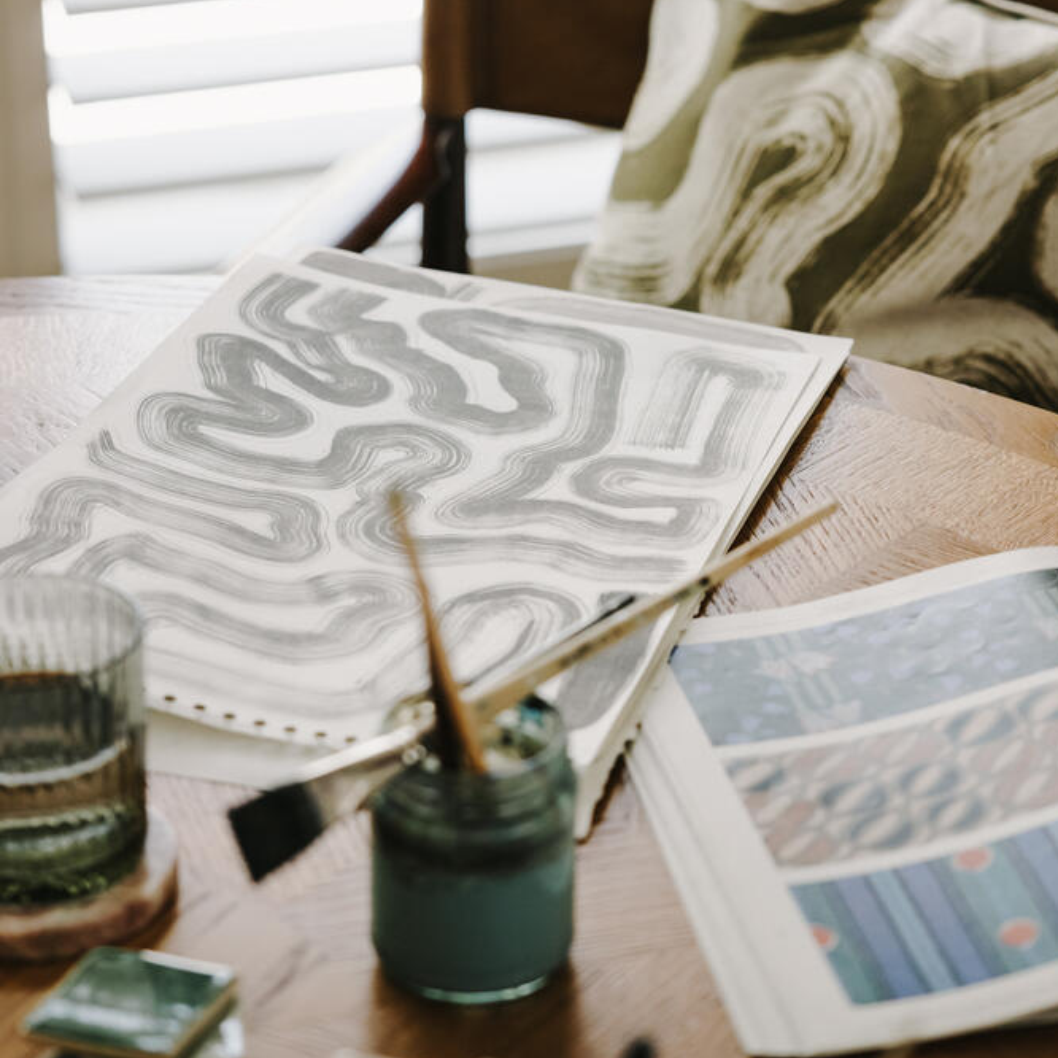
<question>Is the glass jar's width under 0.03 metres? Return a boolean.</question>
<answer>false</answer>
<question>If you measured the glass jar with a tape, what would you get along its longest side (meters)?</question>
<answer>about 0.109 metres</answer>
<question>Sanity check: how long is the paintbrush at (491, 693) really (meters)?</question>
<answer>about 0.245 metres</answer>
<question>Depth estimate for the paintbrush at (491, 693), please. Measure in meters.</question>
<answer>about 0.909 metres</answer>
